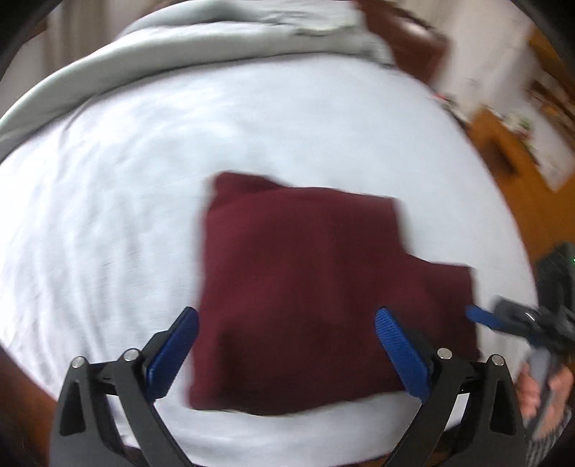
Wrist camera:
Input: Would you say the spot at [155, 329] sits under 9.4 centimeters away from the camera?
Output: No.
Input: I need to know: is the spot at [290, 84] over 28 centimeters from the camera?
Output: Yes.
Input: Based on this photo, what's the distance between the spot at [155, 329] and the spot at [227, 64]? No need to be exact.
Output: Approx. 68 centimeters.
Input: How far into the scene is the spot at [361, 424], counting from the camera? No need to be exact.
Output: Approx. 16 centimeters.
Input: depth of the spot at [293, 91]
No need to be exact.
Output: Approx. 46 centimeters.
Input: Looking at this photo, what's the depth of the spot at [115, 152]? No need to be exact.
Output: Approx. 22 centimeters.
